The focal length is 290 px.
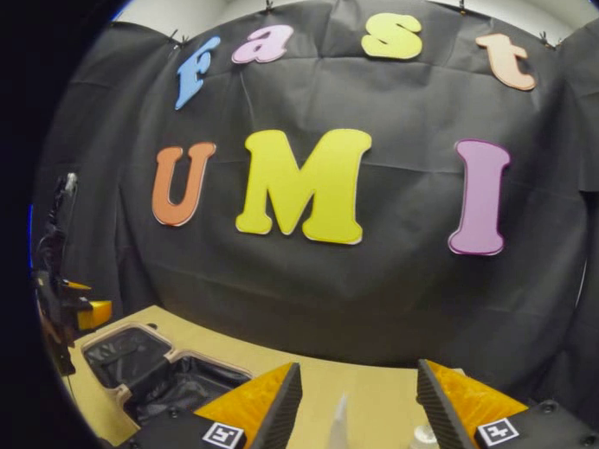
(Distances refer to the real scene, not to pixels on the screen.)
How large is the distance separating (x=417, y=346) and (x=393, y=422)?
0.296 m

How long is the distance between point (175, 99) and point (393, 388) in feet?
4.653

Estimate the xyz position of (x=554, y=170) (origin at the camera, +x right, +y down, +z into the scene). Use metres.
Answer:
(0.719, -0.222, 0.570)

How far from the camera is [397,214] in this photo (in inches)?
26.89

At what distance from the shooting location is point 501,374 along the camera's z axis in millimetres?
575

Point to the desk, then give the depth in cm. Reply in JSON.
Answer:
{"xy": [368, 412], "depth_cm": 47.4}

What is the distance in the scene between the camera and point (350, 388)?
57.8cm

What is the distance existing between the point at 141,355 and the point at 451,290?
858 millimetres

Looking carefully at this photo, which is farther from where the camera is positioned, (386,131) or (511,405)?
(386,131)

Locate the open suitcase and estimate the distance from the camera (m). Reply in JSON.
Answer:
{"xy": [151, 368], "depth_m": 0.532}

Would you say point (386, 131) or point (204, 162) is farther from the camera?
point (204, 162)

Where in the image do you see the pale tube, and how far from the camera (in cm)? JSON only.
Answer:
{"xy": [338, 431], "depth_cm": 31.1}

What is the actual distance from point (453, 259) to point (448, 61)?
0.689 meters

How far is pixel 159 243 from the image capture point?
1023 millimetres

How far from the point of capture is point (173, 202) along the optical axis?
3.259 ft

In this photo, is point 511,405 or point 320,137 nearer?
point 511,405

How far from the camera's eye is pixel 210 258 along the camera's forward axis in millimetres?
903

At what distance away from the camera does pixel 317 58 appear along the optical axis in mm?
786

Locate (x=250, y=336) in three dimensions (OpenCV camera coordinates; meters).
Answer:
(-0.172, 0.401, 0.853)

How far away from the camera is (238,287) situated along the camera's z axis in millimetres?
858
